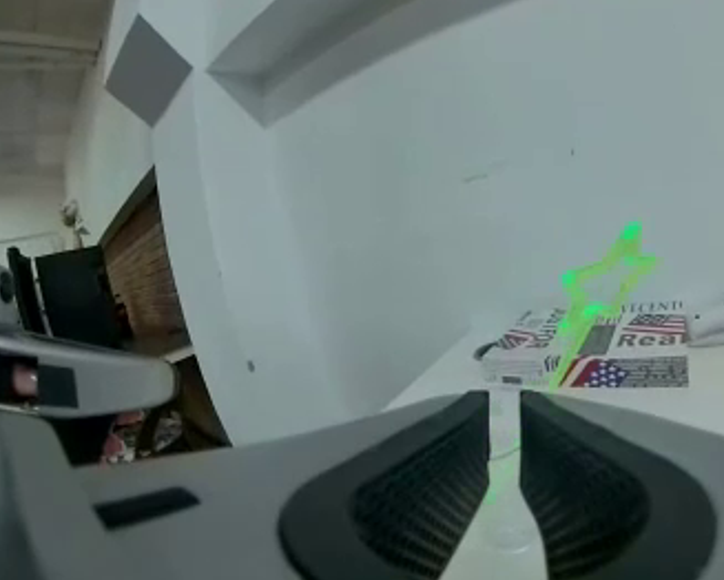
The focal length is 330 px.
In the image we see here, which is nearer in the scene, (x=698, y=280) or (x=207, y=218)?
(x=698, y=280)

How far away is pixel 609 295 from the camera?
424mm

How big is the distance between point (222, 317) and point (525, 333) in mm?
724

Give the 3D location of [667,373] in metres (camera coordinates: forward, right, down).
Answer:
(0.245, 0.296, 0.102)

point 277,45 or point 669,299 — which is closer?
point 669,299

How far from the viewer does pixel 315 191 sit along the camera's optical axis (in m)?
0.82

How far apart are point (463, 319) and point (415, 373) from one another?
0.650 ft

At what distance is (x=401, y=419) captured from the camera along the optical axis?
0.10m

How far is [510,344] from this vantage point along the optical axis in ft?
1.41

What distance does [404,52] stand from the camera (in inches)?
21.92

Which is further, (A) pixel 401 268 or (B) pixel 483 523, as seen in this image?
(A) pixel 401 268

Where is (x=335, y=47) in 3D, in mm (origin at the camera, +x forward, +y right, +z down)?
(671, -98, -535)

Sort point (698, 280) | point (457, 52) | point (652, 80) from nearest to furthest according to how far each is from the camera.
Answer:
1. point (652, 80)
2. point (698, 280)
3. point (457, 52)

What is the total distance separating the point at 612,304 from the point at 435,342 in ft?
1.21

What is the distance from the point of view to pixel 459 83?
1.640 ft

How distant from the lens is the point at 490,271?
561 mm

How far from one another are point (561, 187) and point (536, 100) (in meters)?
0.15

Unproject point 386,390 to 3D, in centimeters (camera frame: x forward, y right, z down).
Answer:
(84.4, 5.2, 24.8)

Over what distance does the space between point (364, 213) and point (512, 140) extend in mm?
358

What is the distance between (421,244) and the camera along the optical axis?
0.65 metres

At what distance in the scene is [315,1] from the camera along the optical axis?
57.1cm

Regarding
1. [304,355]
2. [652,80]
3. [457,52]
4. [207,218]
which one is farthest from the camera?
[304,355]

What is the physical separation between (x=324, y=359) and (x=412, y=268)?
17.02 inches
